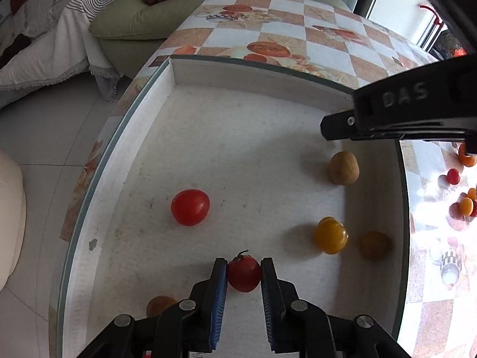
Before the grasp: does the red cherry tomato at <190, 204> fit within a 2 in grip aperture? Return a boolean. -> true
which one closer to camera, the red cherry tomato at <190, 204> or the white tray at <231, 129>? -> red cherry tomato
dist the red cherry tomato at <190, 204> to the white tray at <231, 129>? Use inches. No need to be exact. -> 3
